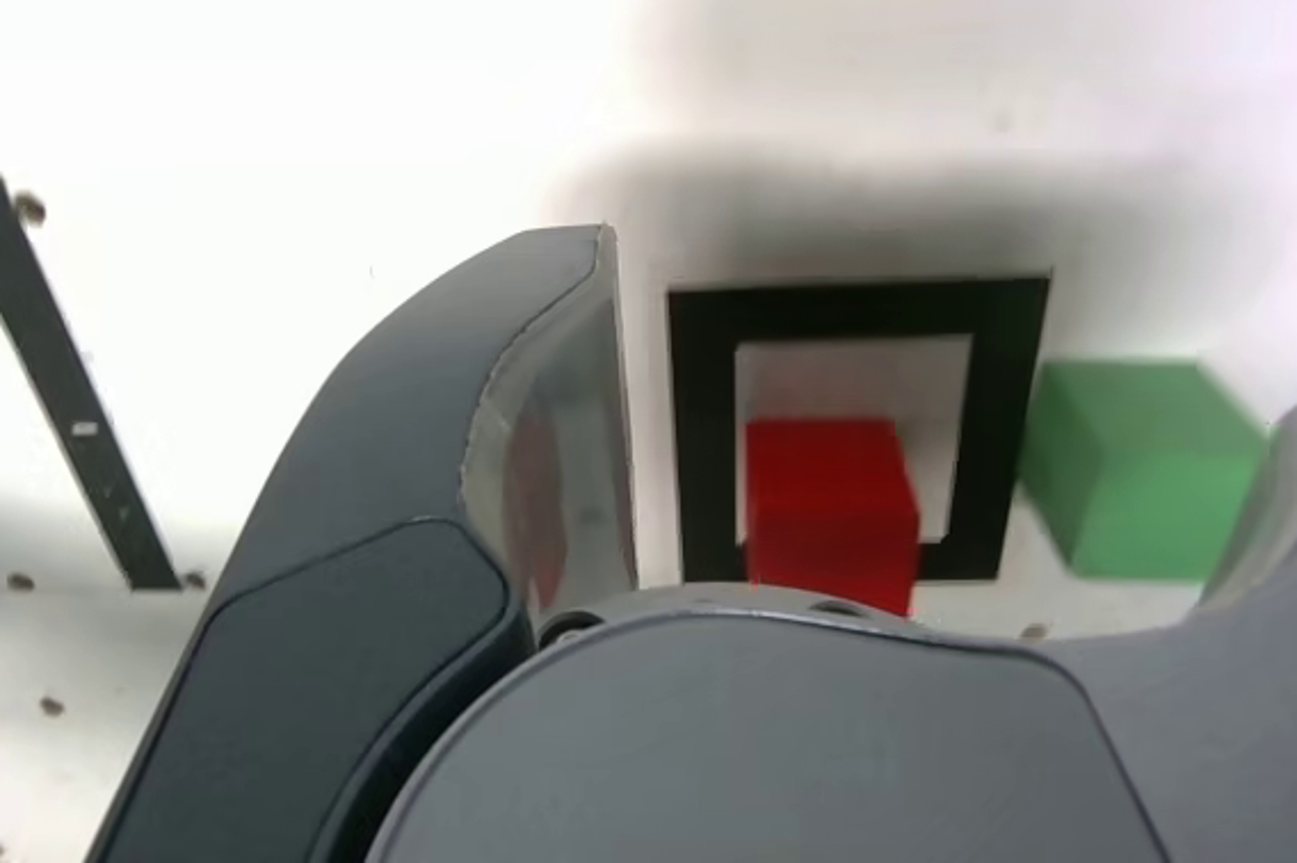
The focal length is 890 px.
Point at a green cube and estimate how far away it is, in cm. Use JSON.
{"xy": [1140, 464], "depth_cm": 20.2}
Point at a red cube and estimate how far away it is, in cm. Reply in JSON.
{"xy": [825, 496], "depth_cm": 22.2}
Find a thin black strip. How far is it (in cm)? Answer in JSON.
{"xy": [60, 377], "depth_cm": 26.2}
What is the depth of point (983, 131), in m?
0.207
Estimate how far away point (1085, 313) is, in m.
0.228
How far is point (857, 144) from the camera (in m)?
0.211
